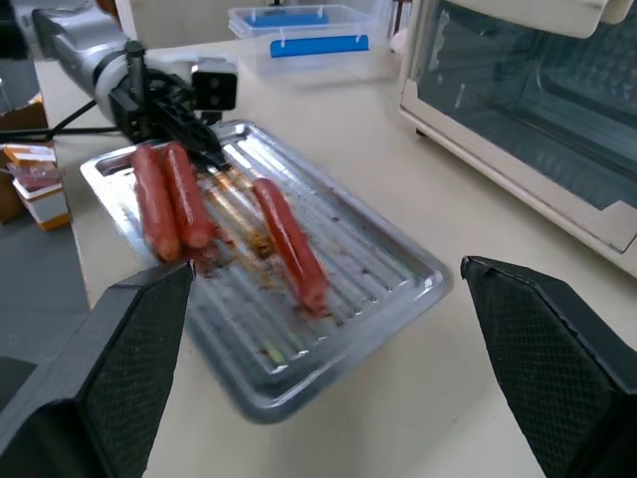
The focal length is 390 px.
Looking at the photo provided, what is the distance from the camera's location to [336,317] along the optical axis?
0.763ft

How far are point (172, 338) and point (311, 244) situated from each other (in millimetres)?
193

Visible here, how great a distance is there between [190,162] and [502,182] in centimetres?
27.4

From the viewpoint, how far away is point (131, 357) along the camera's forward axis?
0.218ft

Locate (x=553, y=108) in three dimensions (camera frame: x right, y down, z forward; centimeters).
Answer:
(24.9, -13.5, 40.3)

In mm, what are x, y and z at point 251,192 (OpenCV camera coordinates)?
(-50, -36, 312)

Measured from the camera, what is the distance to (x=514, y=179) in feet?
1.123

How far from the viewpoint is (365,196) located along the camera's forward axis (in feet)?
1.193

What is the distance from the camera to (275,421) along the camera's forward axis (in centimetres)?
18.9

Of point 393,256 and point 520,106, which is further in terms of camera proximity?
point 520,106

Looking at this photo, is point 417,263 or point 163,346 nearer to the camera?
point 163,346

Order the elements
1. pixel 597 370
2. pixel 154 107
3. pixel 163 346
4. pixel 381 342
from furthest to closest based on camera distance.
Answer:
pixel 154 107 → pixel 381 342 → pixel 163 346 → pixel 597 370

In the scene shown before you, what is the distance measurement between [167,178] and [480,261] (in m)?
0.233

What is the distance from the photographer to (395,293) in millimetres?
251

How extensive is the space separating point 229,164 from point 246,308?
157 millimetres

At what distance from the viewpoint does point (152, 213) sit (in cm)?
25.0

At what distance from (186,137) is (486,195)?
283 mm

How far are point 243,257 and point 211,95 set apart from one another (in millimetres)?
176

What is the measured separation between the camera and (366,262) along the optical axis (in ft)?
0.889

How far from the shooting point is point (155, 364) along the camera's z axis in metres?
0.076

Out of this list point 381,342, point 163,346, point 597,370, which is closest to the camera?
point 597,370

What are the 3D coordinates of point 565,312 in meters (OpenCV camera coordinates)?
(0.044, 0.013, 0.067)

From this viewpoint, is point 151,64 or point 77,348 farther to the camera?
point 151,64
